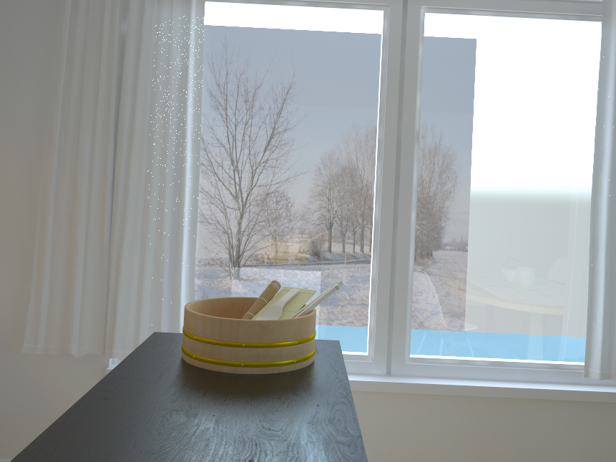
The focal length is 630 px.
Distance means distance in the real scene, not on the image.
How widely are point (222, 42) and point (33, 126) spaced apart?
1.01 m

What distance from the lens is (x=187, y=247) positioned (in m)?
3.05

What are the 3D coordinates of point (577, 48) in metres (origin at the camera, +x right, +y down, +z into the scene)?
(1.37, -0.93, 3.15)

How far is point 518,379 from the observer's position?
126 inches

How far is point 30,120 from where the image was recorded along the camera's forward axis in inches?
121

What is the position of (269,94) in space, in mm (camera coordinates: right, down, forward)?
(-195, -688, 3156)

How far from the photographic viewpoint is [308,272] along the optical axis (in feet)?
10.5

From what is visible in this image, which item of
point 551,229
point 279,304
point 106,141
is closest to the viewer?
point 279,304

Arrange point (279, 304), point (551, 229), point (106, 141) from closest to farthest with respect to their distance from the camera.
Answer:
1. point (279, 304)
2. point (106, 141)
3. point (551, 229)

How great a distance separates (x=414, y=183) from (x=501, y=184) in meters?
0.45

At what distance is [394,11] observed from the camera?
3104 mm

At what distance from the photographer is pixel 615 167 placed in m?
3.06

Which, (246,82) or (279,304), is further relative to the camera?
(246,82)

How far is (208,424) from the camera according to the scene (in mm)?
1295

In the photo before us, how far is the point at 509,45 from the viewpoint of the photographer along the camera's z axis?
315 cm

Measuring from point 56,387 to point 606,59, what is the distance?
312cm

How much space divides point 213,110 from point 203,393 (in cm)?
196

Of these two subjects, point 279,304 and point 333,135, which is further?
point 333,135

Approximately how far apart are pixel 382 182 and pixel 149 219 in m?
1.15

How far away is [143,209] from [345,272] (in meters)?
1.04

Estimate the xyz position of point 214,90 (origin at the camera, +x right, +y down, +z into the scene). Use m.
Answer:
(-0.47, -0.71, 3.16)

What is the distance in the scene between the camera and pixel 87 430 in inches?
48.6
